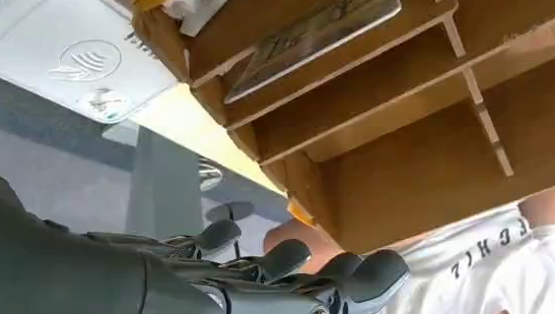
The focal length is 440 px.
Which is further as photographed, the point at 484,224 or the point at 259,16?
the point at 484,224

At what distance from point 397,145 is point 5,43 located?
0.21 meters

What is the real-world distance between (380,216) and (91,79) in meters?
0.18

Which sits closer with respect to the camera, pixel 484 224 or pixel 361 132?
pixel 361 132

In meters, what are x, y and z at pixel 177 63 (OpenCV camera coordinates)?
(-0.041, -0.038, 0.179)

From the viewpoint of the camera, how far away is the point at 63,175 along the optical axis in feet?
5.96

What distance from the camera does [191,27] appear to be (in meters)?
0.19

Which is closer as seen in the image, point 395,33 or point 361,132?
point 395,33

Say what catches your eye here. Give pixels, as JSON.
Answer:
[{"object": "card", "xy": [317, 32]}]

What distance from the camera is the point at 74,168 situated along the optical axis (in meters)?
1.78

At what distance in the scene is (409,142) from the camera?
10.29 inches

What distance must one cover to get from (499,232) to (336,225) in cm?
67.4

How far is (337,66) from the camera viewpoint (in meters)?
0.17

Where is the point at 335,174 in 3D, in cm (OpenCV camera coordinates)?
(3.6, 1.1, 27.7)

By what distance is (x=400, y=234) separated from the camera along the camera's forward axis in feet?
0.80

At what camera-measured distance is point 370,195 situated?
0.26 metres

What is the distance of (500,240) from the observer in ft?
2.68

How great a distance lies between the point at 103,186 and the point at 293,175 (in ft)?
6.26
